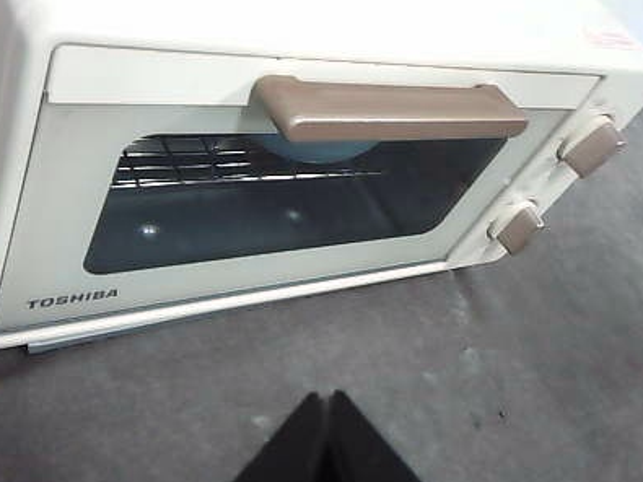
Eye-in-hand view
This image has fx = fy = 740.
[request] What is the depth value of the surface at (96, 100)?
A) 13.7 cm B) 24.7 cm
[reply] B
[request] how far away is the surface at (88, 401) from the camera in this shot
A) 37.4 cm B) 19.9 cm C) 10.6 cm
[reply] A
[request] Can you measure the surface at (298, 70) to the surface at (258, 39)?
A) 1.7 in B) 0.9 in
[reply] B
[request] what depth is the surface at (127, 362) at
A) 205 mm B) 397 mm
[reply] B
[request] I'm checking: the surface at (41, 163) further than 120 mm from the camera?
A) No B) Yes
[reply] B
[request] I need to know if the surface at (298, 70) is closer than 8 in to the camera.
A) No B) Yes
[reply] A
